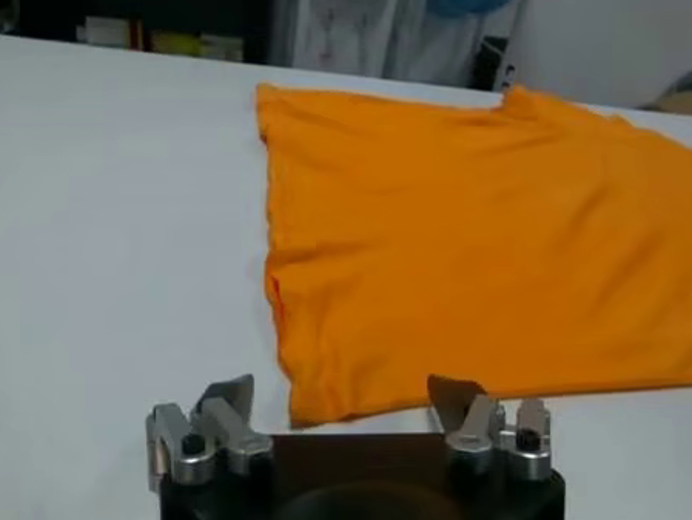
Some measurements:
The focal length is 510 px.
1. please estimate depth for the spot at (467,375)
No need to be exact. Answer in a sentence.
From where the picture was taken, the spot at (467,375) is about 25 cm away.
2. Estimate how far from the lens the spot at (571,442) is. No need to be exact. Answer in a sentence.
The camera's distance to the spot at (571,442) comes out to 23 cm.
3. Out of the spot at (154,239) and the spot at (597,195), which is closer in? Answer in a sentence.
Between the spot at (154,239) and the spot at (597,195), the one closer to the camera is the spot at (154,239).
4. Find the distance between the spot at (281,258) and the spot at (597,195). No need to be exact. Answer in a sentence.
The spot at (281,258) and the spot at (597,195) are 32 cm apart.
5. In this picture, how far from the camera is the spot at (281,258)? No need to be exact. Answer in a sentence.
In camera coordinates, the spot at (281,258) has a depth of 30 cm.
